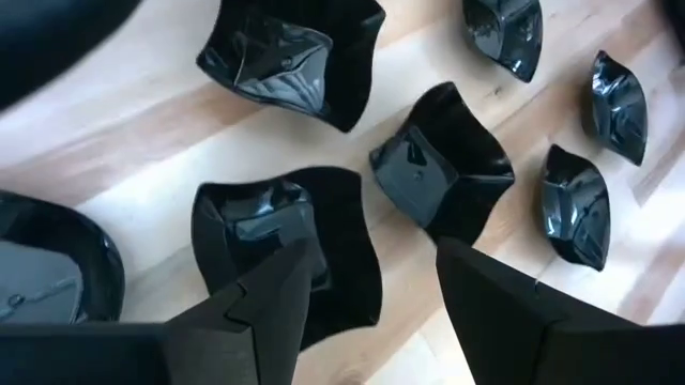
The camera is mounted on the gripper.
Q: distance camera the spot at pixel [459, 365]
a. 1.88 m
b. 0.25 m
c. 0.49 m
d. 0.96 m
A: b
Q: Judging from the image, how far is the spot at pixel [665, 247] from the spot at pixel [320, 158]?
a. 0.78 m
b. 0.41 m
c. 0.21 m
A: b
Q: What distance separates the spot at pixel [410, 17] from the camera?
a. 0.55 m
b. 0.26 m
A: b
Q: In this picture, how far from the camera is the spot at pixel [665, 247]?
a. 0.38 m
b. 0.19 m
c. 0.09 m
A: a
